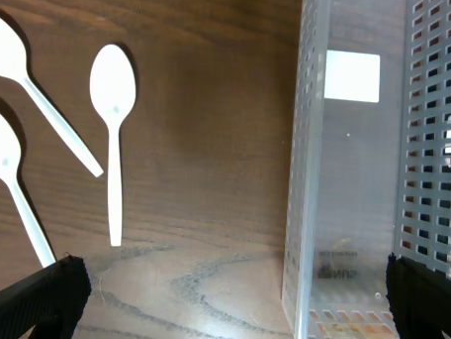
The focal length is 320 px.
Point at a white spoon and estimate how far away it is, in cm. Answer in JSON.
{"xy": [114, 92], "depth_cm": 27.7}
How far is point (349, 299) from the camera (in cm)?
29.7
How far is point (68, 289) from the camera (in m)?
0.087
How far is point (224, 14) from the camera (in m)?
0.291
